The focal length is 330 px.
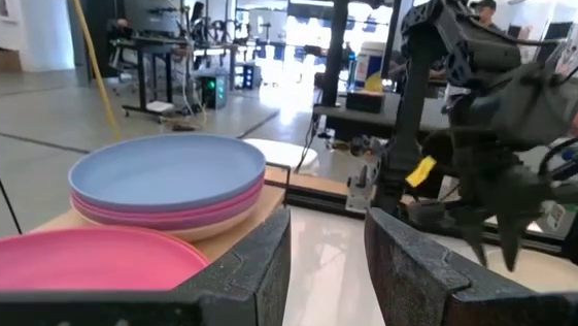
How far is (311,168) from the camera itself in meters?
1.484

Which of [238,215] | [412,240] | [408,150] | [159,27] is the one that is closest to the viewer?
[412,240]

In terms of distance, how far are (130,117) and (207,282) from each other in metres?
4.163

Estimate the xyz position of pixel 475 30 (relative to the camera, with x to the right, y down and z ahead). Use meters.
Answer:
(0.235, -0.167, 0.413)

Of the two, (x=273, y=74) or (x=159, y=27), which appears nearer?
(x=159, y=27)

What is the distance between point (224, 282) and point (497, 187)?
38.6cm

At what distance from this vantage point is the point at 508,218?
367mm

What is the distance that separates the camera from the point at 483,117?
1.147ft

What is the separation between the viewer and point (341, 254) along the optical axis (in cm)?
57.3

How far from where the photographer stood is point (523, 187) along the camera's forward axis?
339 millimetres

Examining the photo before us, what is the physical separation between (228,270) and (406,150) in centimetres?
63.0

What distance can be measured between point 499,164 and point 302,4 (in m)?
4.733

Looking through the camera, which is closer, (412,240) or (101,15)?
(412,240)

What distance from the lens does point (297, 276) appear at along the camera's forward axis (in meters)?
0.508

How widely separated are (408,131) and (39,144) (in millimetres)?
3227

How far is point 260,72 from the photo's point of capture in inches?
193.36

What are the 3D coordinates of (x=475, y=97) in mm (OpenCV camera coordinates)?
(210, -74, 368)

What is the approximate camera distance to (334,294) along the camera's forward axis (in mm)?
480

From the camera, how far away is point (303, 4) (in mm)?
4570

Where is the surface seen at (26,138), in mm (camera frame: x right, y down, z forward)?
(-2274, -209, 2944)

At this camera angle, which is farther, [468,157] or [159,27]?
[159,27]

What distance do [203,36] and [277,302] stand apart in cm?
477.4

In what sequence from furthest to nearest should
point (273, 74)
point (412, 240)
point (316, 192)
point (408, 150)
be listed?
point (273, 74) > point (316, 192) > point (408, 150) > point (412, 240)
